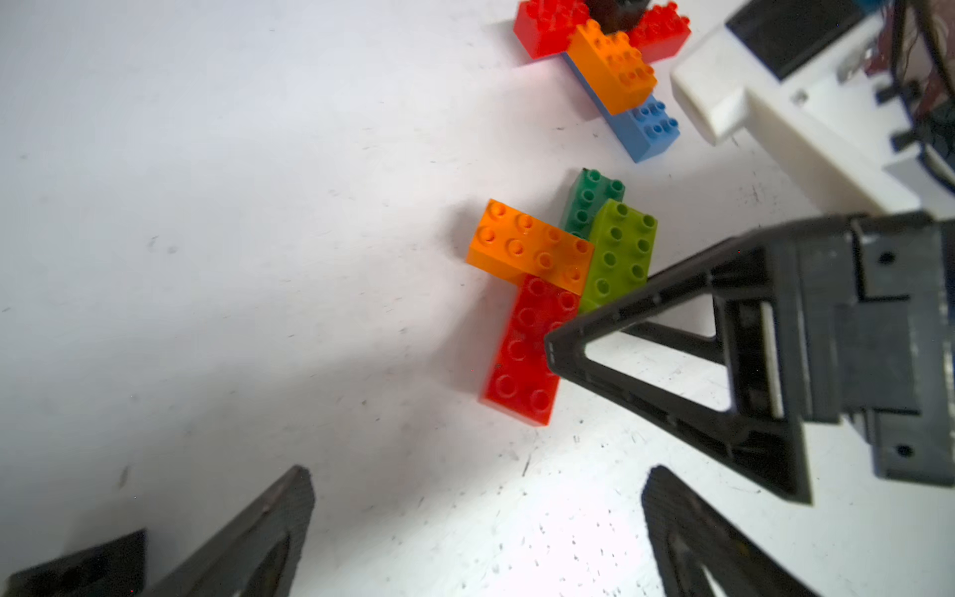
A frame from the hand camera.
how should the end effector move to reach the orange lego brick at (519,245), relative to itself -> right by 2.3 centimeters, then up by 2.8 centimeters, then forward by 10.7 centimeters
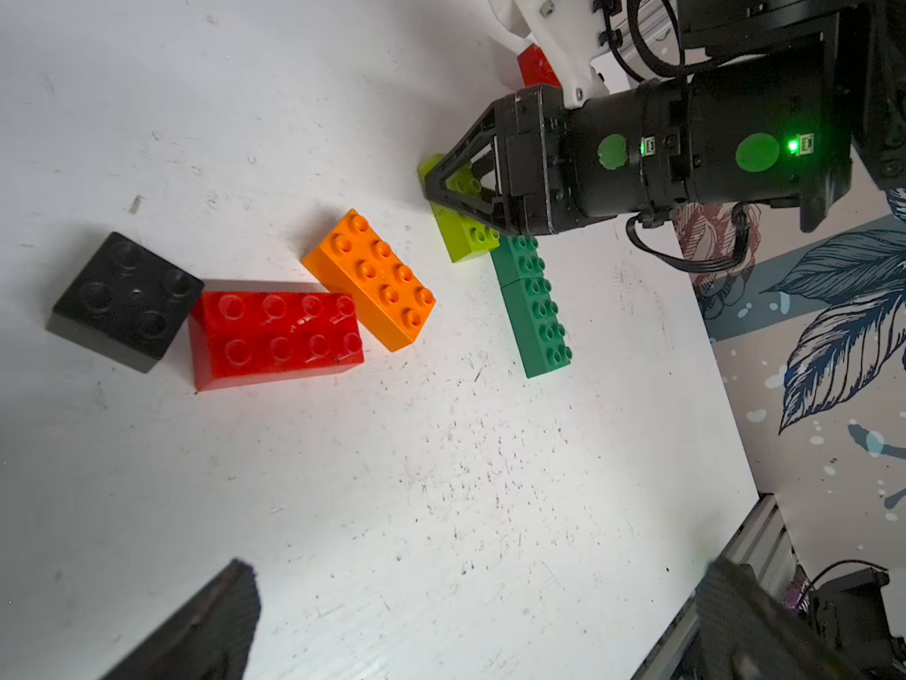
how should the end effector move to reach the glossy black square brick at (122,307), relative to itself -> left by 11.4 centimeters, then up by 2.5 centimeters, then forward by 7.2 centimeters
